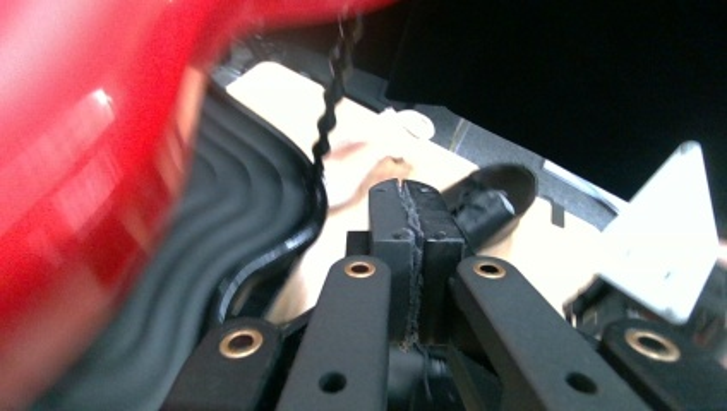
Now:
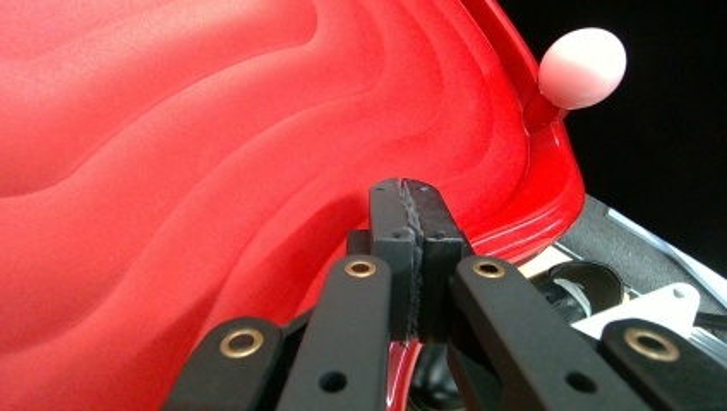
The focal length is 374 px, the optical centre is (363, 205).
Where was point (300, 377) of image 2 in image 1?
on the gripper
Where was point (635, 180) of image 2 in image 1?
[562, 128]
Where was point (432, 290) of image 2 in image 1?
on the gripper
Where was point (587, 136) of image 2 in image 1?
[516, 89]
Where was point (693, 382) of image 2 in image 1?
on the gripper
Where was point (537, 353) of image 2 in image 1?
on the gripper
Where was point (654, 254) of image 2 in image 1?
[586, 200]
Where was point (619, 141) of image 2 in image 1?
[545, 91]
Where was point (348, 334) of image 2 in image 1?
on the gripper
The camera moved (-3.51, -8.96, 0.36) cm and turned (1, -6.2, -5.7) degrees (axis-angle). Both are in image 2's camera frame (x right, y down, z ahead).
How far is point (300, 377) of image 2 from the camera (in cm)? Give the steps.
Match in image 1: it moves with the camera, so can't triangulate
Depth: about 4.9 cm
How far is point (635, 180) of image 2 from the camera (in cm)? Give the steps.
Match in image 1: (562, 128)
Lens distortion: small
With the camera's turn undone = (562, 128) rotated by (-1, 6.2, 5.7) degrees = (624, 153)
Disparity in y = 153 - 180 = -27 px
Pixels from centre = 153 - 205 = -52 px
Depth = (focal length * move down - pixels from centre * move ahead) / disparity = (374 * (-8.96) - (-52) * 0.36) / (-27) = (-3351.04 - (-18.72)) / (-27) = -3332.32 / (-27) = 123.4 cm
